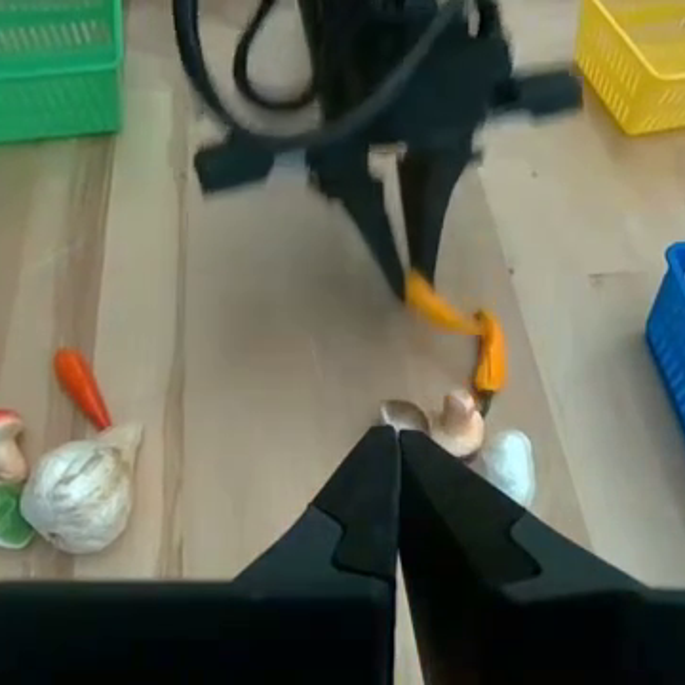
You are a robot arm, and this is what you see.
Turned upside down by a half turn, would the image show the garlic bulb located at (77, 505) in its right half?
yes

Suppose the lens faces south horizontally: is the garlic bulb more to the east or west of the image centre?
east

